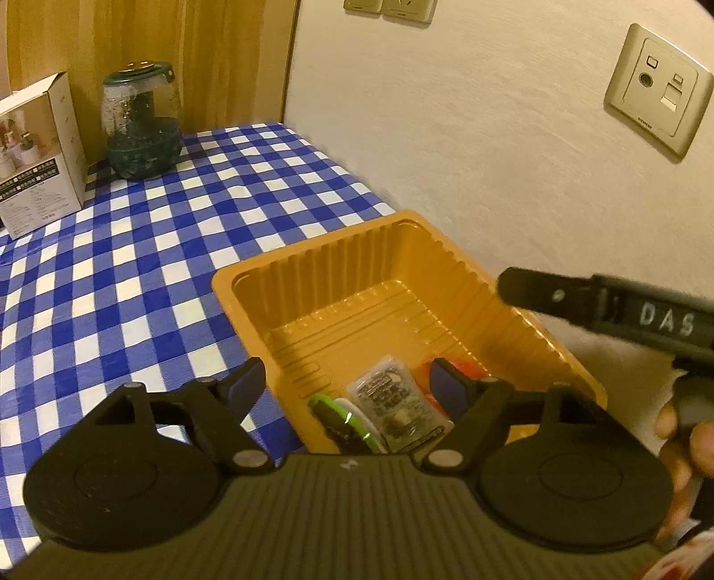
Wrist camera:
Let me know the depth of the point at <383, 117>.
40.3 cm.
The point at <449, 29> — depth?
27.2 cm.
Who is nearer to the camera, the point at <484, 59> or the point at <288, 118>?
The point at <484, 59>.
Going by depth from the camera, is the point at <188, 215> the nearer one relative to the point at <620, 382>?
No.
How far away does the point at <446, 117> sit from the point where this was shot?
32.8 cm.
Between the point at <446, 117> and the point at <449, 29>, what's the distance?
10.6 cm.
